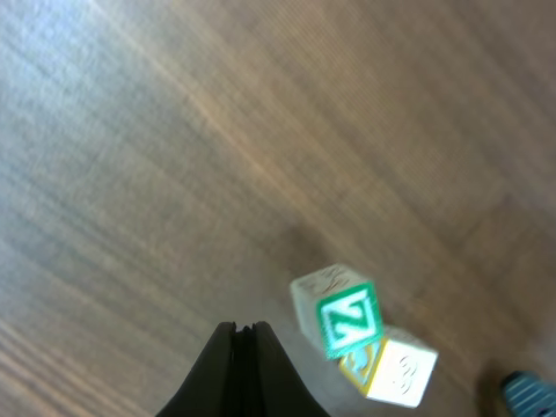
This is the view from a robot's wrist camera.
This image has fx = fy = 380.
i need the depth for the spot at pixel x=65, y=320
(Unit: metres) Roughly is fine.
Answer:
Approximately 0.16 metres.
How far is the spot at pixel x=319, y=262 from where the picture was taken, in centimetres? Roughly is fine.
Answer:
Roughly 20 centimetres from the viewpoint.
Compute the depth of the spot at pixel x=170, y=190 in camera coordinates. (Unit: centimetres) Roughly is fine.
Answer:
About 17 centimetres.
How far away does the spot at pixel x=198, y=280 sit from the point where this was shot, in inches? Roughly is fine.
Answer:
Somewhere near 7 inches.
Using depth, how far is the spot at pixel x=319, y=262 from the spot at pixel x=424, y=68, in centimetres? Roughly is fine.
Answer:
I get 12 centimetres.
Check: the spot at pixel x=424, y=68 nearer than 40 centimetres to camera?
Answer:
yes
